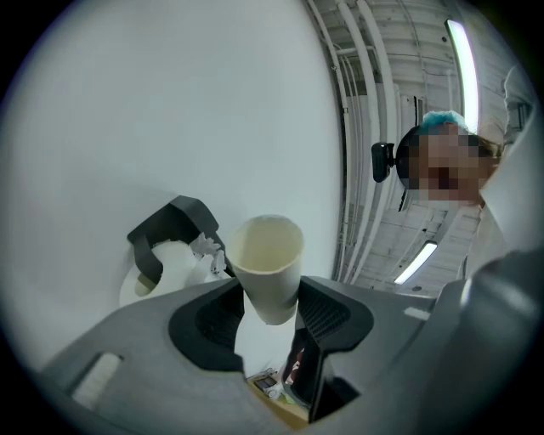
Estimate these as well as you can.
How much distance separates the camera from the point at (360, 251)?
About 2.040 m
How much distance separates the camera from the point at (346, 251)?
About 2.255 m
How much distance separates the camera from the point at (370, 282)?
About 2.766 m
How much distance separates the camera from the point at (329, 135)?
About 0.812 m
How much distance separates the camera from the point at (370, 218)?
About 1.595 m
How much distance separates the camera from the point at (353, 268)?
About 2.411 m
